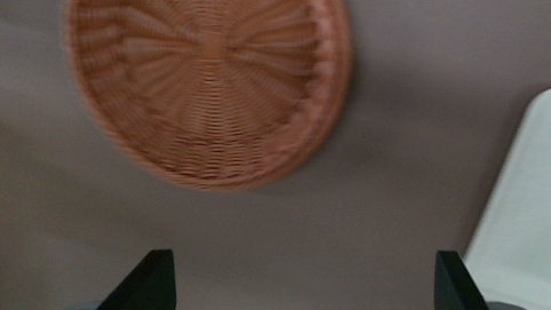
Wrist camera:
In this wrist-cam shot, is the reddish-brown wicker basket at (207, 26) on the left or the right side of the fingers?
Left.
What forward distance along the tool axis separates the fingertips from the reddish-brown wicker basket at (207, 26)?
That'd be 319 mm.
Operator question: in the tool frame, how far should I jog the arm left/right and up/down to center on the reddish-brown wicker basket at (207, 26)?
The gripper should go 126 mm left and 91 mm up.
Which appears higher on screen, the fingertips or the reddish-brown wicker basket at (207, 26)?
In the photo, the reddish-brown wicker basket at (207, 26) appears higher than the fingertips.
